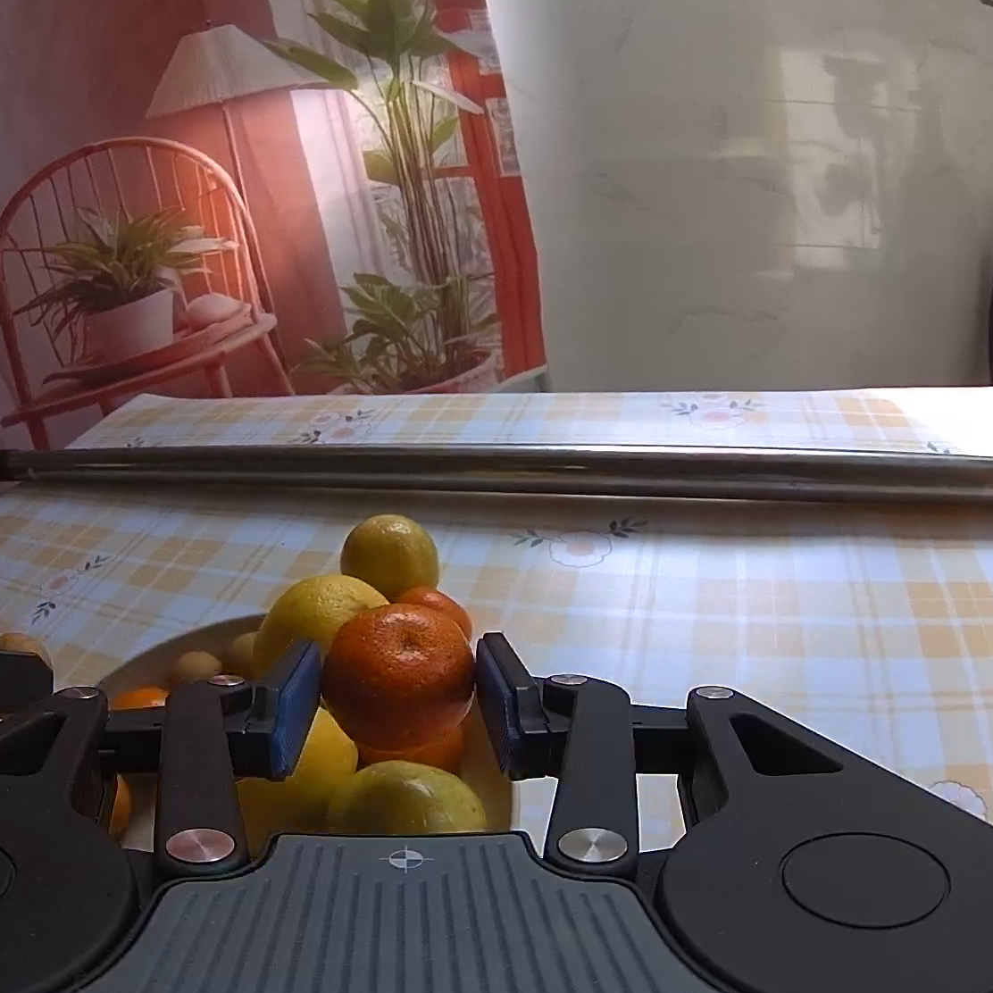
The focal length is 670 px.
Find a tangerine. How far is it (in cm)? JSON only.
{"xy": [396, 681], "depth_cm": 13.8}
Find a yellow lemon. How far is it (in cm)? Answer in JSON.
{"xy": [391, 553], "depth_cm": 29.2}
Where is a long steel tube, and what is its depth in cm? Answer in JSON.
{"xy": [624, 471], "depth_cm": 33.7}
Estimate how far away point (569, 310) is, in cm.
137.0
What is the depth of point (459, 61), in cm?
95.7
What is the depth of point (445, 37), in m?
0.927
